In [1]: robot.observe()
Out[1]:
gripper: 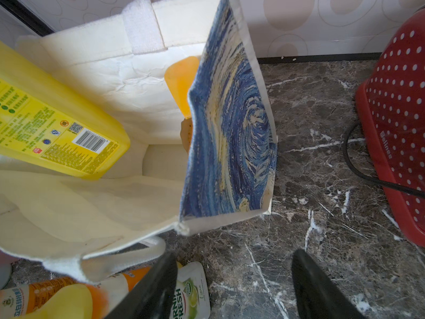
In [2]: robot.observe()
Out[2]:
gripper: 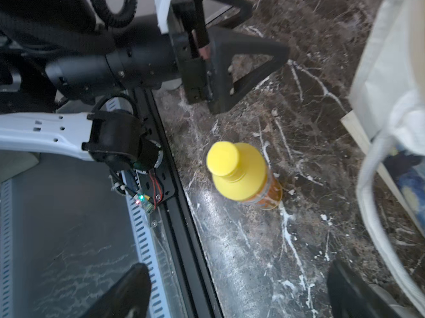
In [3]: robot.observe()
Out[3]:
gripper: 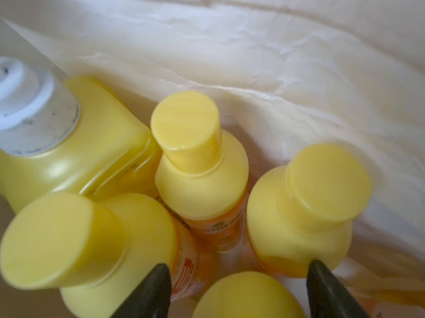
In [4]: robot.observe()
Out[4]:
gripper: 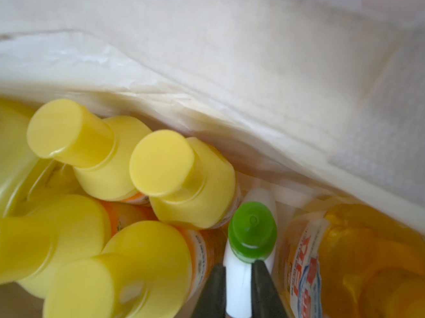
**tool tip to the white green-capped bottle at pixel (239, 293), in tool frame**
Right 0 mm, down 46 mm and forward 21 mm.

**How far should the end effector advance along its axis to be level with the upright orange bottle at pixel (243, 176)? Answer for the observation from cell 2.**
98 mm.

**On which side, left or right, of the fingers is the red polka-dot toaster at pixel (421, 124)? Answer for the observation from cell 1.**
Right.

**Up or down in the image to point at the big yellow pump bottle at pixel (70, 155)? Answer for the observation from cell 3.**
Up.

